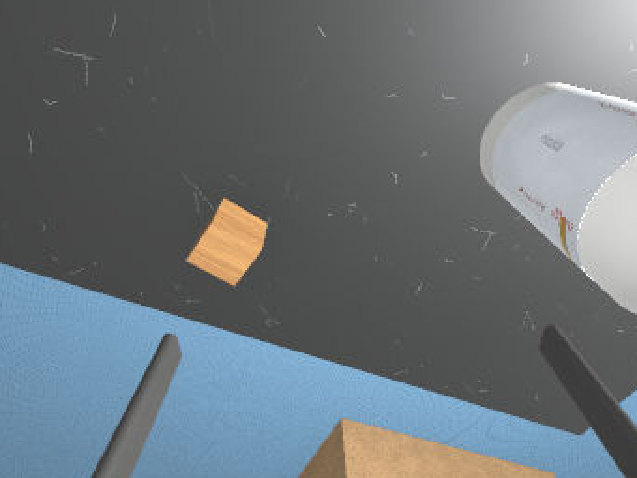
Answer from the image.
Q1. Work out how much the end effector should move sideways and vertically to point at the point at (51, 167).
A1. The offset is 13.9 cm left and 2.6 cm up.

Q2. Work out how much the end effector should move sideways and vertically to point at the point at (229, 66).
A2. The offset is 5.0 cm left and 6.9 cm up.

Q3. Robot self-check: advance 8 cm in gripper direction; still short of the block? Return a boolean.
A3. False

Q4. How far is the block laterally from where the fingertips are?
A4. Estimate: 5.4 cm left.

